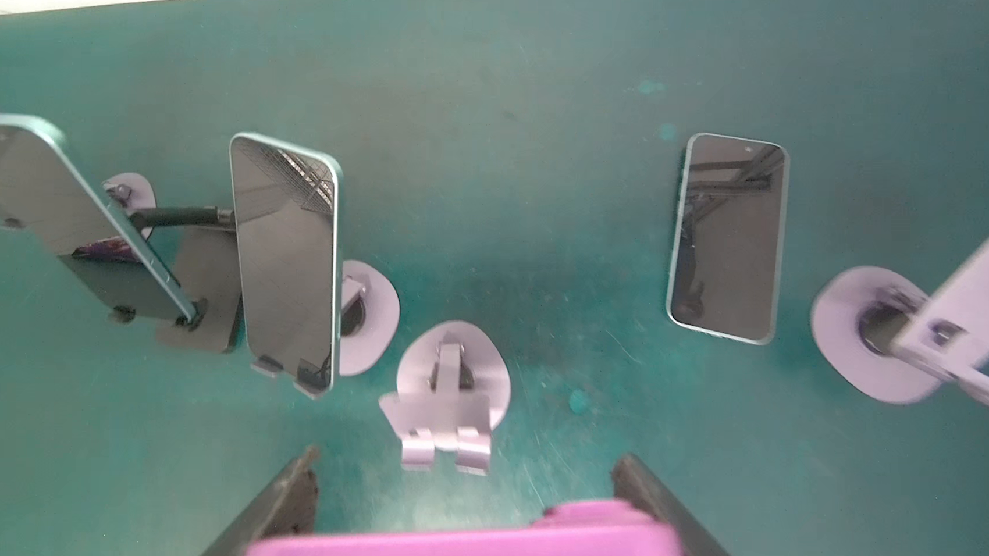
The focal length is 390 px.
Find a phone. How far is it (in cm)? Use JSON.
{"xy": [721, 299], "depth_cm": 28.6}
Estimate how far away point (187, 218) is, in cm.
30.0
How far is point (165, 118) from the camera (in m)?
0.393
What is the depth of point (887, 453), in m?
0.256
